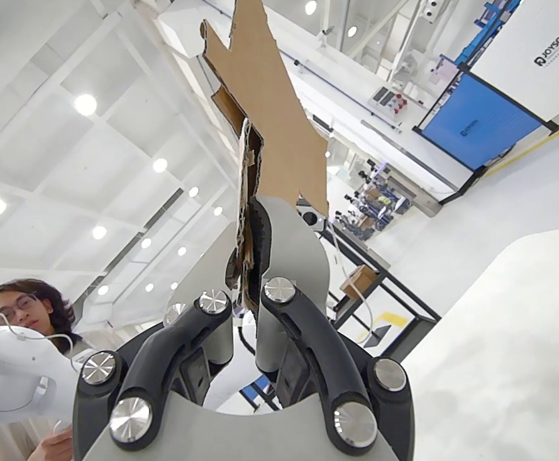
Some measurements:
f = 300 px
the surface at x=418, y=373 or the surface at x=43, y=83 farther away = surface at x=43, y=83
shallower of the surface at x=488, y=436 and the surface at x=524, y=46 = surface at x=488, y=436
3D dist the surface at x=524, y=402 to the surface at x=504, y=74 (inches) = 143
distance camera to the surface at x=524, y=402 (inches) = 12
